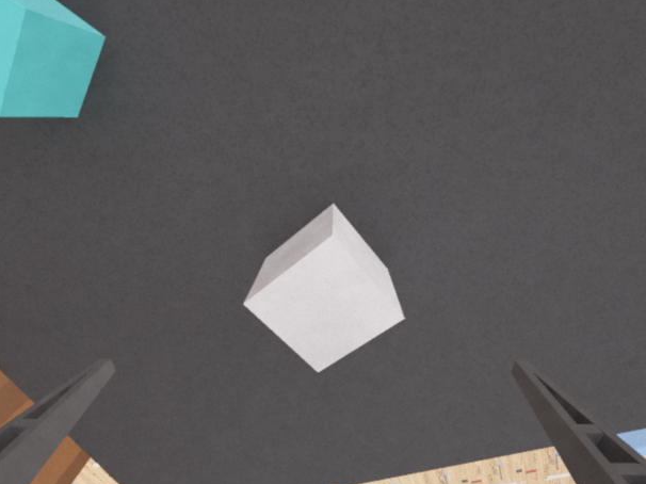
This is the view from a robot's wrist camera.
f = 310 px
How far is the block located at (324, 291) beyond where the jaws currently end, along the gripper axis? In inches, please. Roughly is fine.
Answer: roughly 3 in
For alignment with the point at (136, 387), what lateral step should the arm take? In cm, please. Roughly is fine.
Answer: 16 cm left
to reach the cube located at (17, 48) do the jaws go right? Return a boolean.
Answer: false
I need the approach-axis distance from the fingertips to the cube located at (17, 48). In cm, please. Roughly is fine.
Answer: roughly 9 cm
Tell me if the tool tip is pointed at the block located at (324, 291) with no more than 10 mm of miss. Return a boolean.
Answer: false
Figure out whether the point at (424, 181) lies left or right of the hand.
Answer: right
